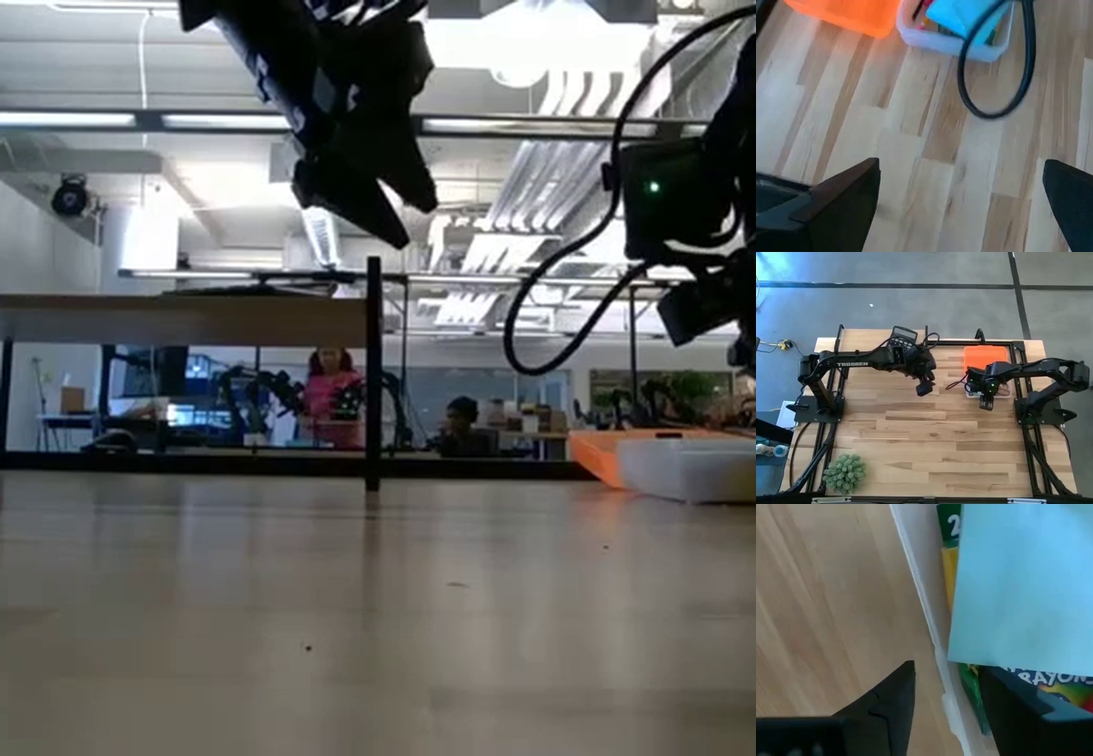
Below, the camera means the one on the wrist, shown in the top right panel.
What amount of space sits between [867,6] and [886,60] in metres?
0.08

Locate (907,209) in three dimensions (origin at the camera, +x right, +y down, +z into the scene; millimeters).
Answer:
(-18, 88, 281)

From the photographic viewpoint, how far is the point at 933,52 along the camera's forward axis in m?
0.34

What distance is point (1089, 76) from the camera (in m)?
0.32

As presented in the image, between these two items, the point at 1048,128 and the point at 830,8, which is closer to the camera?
the point at 1048,128

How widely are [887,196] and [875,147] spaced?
0.06 metres

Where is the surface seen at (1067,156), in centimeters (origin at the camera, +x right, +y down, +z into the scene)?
(16.5, 3.5, 29.2)

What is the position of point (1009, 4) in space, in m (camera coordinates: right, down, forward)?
(0.114, -0.163, 0.346)

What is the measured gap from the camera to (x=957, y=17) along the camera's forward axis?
0.32 metres

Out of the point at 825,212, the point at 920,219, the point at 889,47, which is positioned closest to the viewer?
the point at 825,212

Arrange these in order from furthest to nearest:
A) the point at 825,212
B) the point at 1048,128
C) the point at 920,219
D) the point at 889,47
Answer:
the point at 889,47 → the point at 1048,128 → the point at 920,219 → the point at 825,212

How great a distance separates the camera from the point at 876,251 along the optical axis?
270 millimetres

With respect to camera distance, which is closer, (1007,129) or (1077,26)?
(1007,129)

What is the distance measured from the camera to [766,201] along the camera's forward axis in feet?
0.94

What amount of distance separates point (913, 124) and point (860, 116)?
0.204ft

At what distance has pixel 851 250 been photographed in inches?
3.20

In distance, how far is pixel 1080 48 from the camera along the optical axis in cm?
33.7

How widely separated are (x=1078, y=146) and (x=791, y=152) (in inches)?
12.85

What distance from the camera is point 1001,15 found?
1.081ft

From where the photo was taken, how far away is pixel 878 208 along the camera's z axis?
28.3 centimetres

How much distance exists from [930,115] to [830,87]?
0.13 meters

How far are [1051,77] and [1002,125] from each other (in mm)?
94
